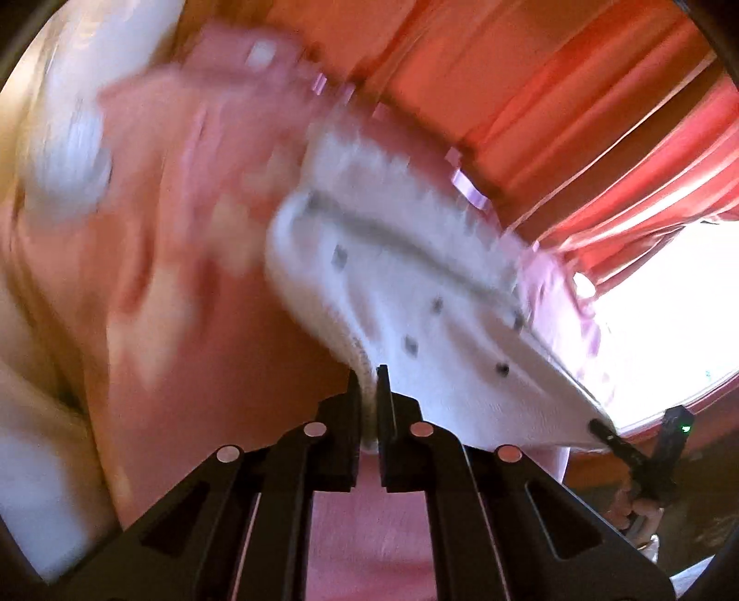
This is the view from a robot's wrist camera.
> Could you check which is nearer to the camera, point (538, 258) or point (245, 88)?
point (245, 88)
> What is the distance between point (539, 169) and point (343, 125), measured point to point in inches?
19.6 inches
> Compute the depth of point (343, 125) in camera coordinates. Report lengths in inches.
19.8 inches
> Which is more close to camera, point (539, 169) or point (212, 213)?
point (212, 213)
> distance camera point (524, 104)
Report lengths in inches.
18.3 inches
